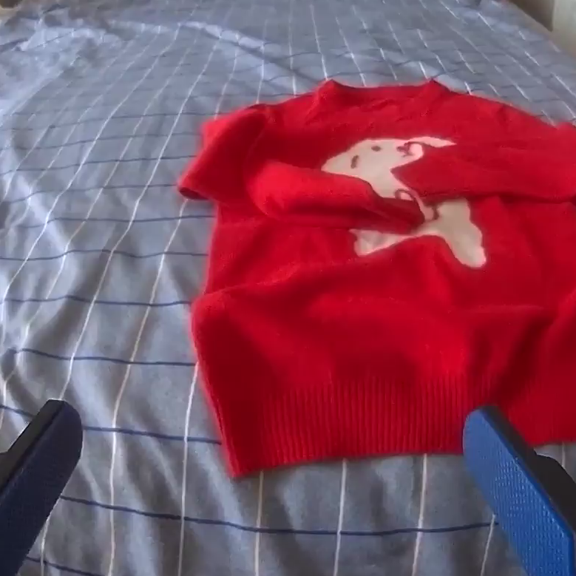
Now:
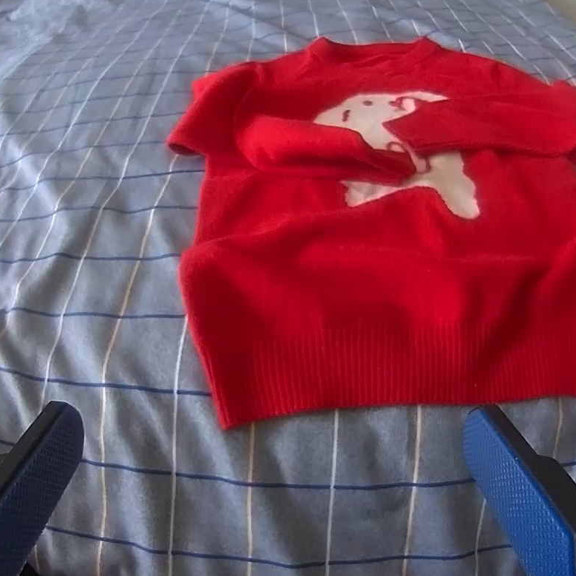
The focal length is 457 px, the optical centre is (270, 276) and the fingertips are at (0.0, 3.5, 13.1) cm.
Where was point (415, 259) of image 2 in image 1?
[422, 310]
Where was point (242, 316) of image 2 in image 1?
[252, 366]
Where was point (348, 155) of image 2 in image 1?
[357, 205]
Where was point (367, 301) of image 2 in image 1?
[375, 352]
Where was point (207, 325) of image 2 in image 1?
[218, 375]
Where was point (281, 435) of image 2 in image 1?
[290, 483]
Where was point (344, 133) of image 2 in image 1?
[353, 182]
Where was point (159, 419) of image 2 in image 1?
[169, 465]
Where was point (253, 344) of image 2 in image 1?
[263, 394]
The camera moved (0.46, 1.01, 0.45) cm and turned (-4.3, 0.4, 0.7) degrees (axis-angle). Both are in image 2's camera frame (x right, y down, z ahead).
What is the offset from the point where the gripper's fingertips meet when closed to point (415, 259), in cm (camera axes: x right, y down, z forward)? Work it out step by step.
In image 1: (422, 310)
Lens distortion: too large to triangulate
Depth by eye ≈ 27.2 cm
Right of the camera ≈ 8.9 cm
Down from the camera ≈ -1.0 cm
Offset = (right, down, depth) - fingertips = (8.9, -1.0, 27.2) - (0.0, 3.5, 13.1) = (8.9, -4.5, 14.1) cm
Between the fingers? no
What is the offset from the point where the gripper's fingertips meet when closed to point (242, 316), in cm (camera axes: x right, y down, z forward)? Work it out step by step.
In image 1: (252, 366)
Lens distortion: too large to triangulate
Depth by eye ≈ 26.6 cm
Right of the camera = (x - centre x) × depth / focal length = (242 - 270) × 26.6 / 457 = -1.6 cm
Down from the camera = (y - centre y) × depth / focal length = (316 - 276) × 26.6 / 457 = 2.3 cm
Offset = (right, down, depth) - fingertips = (-1.6, 2.3, 26.6) - (0.0, 3.5, 13.1) = (-1.6, -1.2, 13.5) cm
Between the fingers? no
